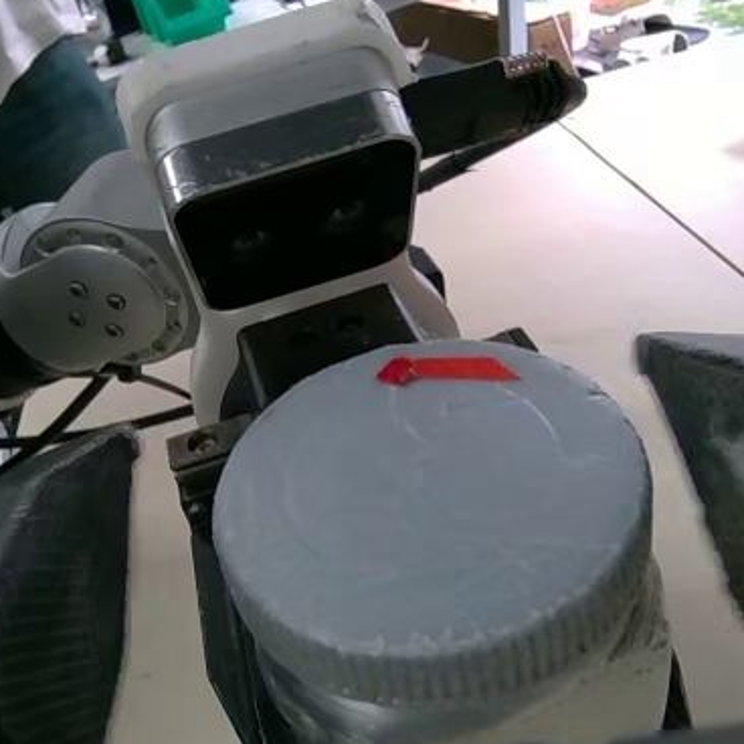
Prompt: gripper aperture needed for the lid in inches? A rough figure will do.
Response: 2

